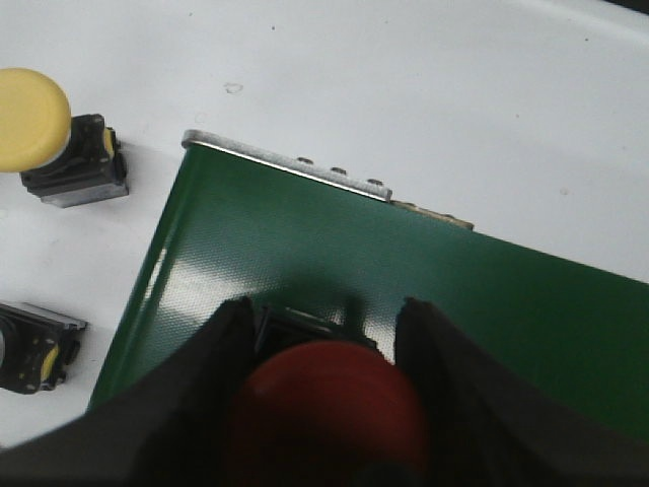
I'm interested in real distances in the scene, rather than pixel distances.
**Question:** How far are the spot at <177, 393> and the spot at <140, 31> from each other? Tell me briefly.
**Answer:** Best guess: 23.6 cm.

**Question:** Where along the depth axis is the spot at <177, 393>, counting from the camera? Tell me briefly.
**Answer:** It's about 7.9 cm away.

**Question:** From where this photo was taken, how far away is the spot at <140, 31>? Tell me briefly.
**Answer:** About 26.4 cm from the camera.

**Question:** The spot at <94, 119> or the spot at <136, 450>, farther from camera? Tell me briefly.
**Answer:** The farther one is the spot at <94, 119>.

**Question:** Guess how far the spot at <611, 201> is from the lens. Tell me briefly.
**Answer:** Its depth is about 26.3 cm.

